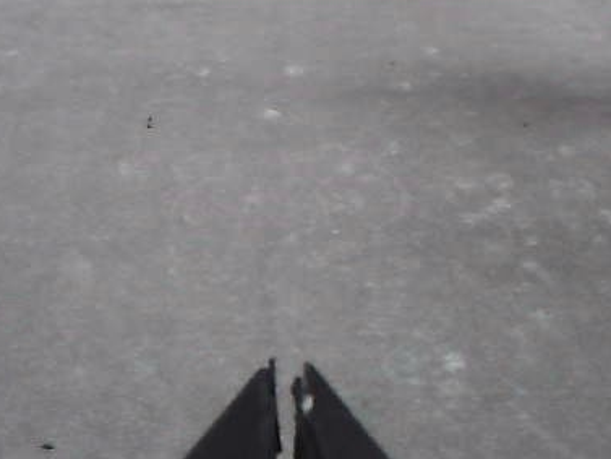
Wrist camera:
How far is the spot at pixel 104,419 from where the picture was taken (inches)?

10.4

In this picture, how far from the camera is the spot at pixel 407,312 (inches)?

12.5

Compute the norm of the vector from the spot at pixel 407,312 to the spot at pixel 83,112. Measure in inches.

10.5

Which of these is closer to the viewer: the spot at pixel 25,360 or the spot at pixel 83,112?

spot at pixel 25,360

For this image, is the camera closer to the spot at pixel 289,338 or not, when compared with the spot at pixel 405,78? Reply YES or NO.

YES.

what's the real distance the spot at pixel 289,338 to the spot at pixel 25,360
Measure in inches.

4.1

What's the distance from my viewpoint to the spot at pixel 279,391 (inches)?

4.7

